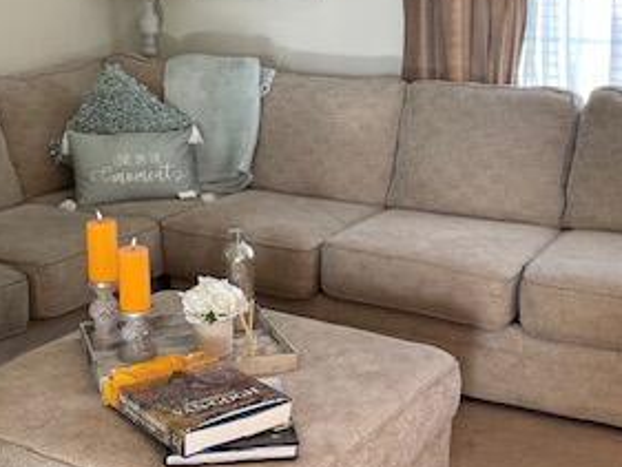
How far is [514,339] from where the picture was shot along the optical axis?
3136 millimetres

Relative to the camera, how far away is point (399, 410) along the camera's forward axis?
2.28m

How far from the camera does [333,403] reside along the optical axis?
2.22m

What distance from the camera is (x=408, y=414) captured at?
232 centimetres

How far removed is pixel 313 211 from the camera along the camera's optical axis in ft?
12.1

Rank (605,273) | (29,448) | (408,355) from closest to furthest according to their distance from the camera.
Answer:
(29,448) < (408,355) < (605,273)

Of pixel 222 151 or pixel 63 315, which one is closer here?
pixel 63 315

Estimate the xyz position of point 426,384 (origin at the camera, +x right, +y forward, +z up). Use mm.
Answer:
(250, 2394, -329)

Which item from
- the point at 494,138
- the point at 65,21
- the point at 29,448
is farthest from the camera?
the point at 65,21

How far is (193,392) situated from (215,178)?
6.48ft

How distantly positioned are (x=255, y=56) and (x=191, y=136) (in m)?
0.71

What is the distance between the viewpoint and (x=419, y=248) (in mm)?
3248

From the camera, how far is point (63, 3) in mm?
4298

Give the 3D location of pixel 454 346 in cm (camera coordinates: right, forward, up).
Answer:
(42, 323, -33)

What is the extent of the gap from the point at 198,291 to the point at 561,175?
1.64 metres

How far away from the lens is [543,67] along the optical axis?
12.6 ft

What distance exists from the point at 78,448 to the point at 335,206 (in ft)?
6.27

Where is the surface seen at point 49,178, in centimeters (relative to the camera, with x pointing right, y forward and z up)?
(-96, 388, 20)

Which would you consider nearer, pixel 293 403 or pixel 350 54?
pixel 293 403

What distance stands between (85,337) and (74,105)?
1.74m

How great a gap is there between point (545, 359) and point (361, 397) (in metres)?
1.00

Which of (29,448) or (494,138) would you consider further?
(494,138)

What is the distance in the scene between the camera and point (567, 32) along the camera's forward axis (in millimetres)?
3743
